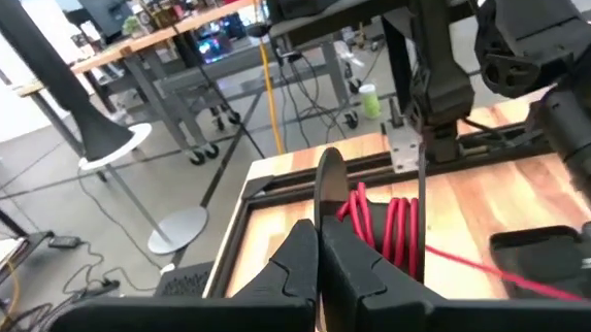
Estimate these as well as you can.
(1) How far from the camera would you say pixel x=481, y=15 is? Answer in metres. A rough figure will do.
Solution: About 0.3m.
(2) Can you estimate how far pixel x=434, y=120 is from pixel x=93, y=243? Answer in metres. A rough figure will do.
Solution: About 2.4m.
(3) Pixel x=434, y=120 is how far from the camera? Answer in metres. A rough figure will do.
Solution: About 0.5m.
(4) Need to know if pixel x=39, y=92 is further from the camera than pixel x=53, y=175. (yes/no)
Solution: No.
